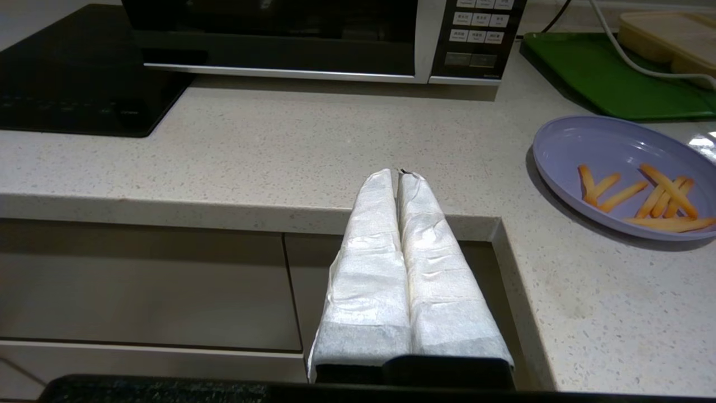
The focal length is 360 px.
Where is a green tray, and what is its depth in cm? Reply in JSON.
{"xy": [635, 97], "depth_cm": 51.9}
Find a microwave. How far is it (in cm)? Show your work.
Pixel: (394, 41)
Edges: (137, 42), (512, 42)
Apparent span = 512 - 137 = 375 px
Actual span ≈ 46.9 cm
Depth = focal length · actual span / apparent span = 360 · 46.9 / 375 = 45.0 cm
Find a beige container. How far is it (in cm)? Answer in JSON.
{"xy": [669, 37], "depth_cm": 60.3}
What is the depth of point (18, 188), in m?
0.350
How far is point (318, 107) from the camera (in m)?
0.476
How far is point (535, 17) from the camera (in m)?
0.735
